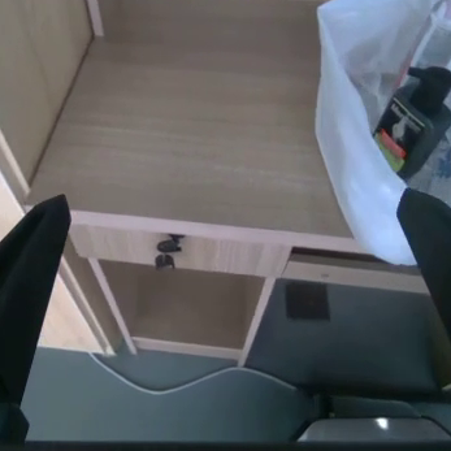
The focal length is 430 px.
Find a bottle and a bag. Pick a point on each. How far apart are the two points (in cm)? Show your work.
Bottle: pixel (416, 120), depth: about 45.7 cm
Bag: pixel (372, 20), depth: about 56.5 cm
Offset in the image plane: about 16.0 cm
Depth offset = 56.5 - 45.7 = 10.8 cm
Total distance = sqrt(offset in the image plane^2 + depth offset^2) = sqrt(16.0^2 + 10.8^2) = 19.3 cm
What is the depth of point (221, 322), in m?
1.051
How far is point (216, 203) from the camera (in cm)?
50.4
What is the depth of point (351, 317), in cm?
118.3
